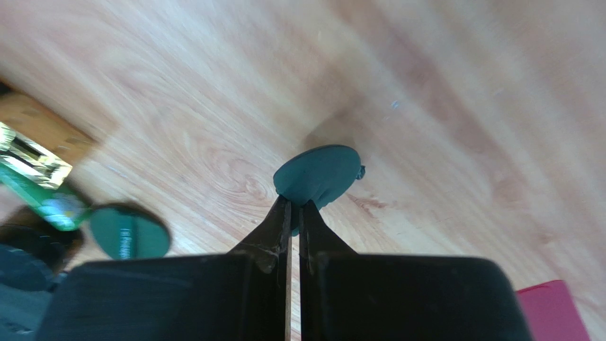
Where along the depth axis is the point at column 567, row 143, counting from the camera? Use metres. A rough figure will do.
0.15 m
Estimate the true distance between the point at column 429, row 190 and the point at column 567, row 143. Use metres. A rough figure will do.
0.07 m
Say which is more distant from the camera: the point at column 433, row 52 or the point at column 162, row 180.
The point at column 162, row 180
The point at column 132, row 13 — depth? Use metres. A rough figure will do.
0.12 m
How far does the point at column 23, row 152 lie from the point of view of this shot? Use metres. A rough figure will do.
0.14 m
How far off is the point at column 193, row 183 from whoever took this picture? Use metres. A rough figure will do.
0.17 m
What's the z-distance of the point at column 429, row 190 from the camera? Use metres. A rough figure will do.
0.17 m
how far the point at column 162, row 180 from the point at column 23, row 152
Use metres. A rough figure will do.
0.06 m
